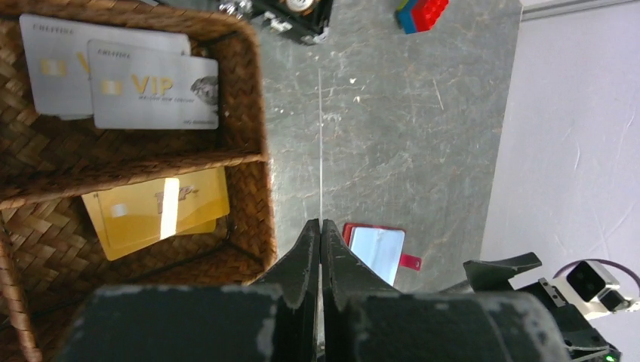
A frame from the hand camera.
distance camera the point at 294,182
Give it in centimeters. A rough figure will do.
37 centimeters

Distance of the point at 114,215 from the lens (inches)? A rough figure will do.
9 inches

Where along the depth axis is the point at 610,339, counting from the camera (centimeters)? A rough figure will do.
70 centimeters

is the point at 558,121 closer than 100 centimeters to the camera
Yes

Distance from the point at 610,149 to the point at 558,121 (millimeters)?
120 millimeters

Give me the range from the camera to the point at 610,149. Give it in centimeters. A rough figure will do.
71 centimeters

